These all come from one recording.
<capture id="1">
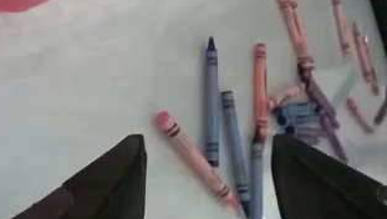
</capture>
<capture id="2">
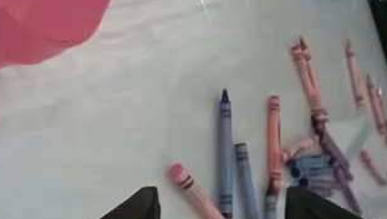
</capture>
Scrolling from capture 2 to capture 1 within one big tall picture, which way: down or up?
Down
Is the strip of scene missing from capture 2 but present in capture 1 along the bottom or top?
Bottom
